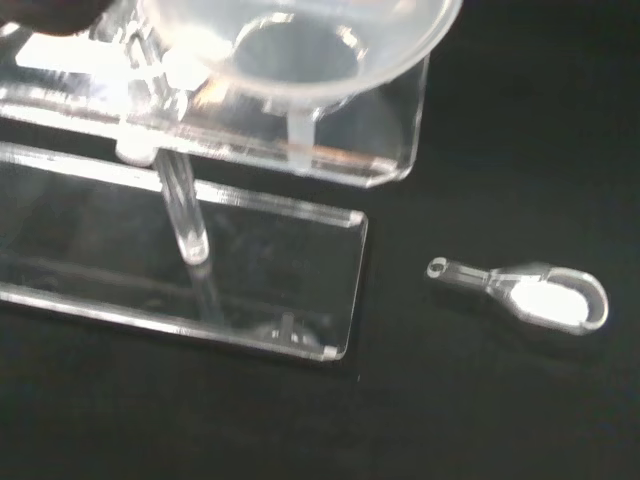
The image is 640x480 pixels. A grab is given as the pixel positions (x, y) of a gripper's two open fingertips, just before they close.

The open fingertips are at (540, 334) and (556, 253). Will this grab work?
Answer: Yes

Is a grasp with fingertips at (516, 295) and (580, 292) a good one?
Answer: No

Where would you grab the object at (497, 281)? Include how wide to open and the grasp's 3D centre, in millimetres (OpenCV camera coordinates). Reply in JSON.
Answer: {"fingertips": [[535, 326], [540, 258]], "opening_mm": 46, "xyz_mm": [131, 31, 373]}

